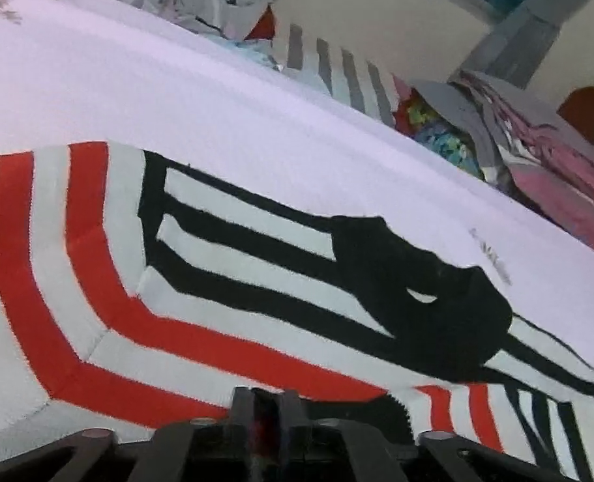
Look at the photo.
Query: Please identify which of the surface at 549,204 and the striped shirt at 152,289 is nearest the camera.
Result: The striped shirt at 152,289
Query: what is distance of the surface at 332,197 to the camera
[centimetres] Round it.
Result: 34 cm
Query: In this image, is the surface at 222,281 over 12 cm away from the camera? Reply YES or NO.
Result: YES
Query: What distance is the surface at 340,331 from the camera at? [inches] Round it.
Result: 10 in
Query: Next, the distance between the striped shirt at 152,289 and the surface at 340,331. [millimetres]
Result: 100 mm
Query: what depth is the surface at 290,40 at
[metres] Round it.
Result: 1.49 m
